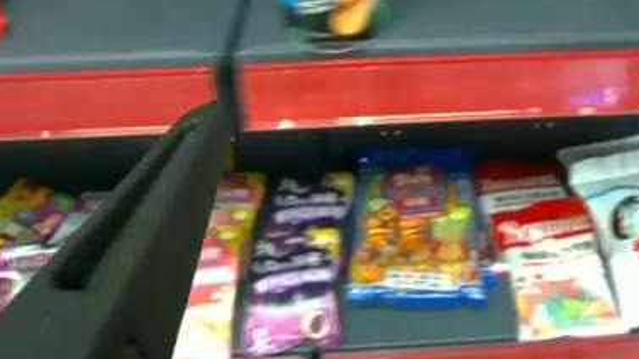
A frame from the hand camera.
Along the viewing direction, how far away is the surface at (85, 285)?
Answer: 8.9 centimeters
Give me the depth of the surface at (33, 192).
Answer: 84.8 centimeters
how far away is the surface at (483, 200) from the camera in this shot
Answer: 73.1 centimeters
What's the depth of the surface at (19, 314) in this frame?
Answer: 8.3 centimeters
